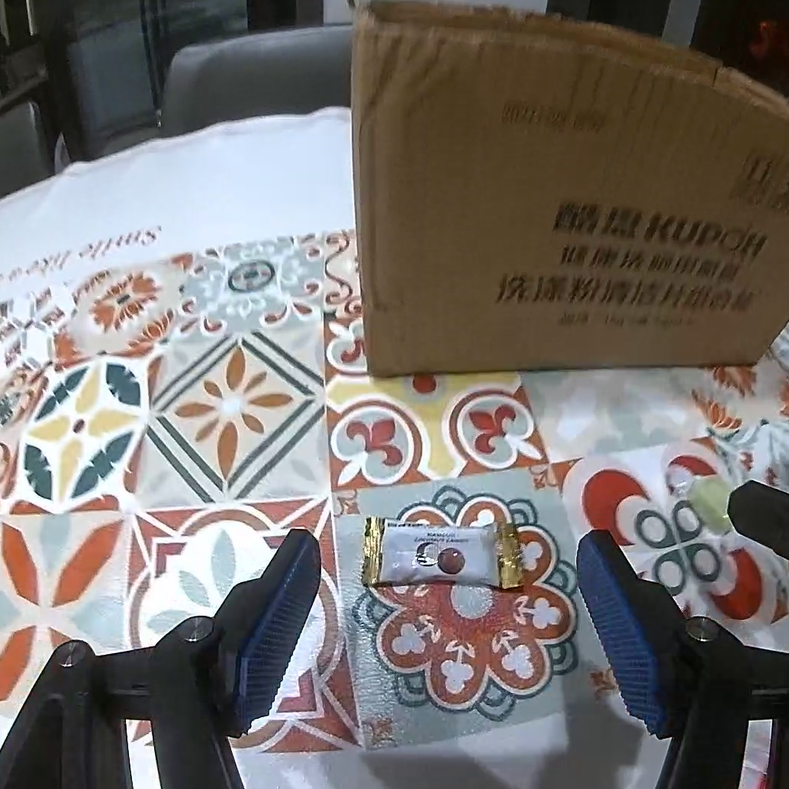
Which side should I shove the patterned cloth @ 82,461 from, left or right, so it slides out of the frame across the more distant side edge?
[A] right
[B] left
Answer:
B
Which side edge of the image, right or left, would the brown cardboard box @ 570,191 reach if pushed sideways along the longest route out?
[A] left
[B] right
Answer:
A
